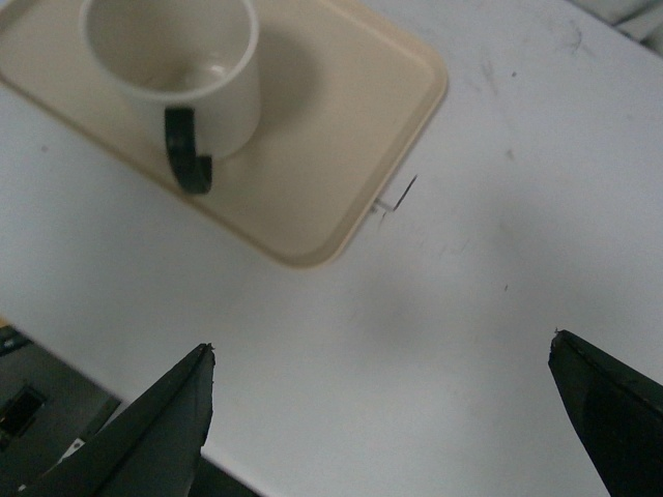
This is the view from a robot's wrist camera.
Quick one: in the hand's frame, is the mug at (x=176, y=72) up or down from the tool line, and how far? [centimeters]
3.2 up
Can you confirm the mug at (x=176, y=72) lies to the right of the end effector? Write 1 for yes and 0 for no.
0
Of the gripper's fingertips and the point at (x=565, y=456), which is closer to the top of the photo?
the gripper's fingertips
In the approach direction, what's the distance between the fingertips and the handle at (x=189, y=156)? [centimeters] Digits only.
15.2
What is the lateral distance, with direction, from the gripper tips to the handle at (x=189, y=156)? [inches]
3.5 left
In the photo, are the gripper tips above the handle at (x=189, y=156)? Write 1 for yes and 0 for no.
0
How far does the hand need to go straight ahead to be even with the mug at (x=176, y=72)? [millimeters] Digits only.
268
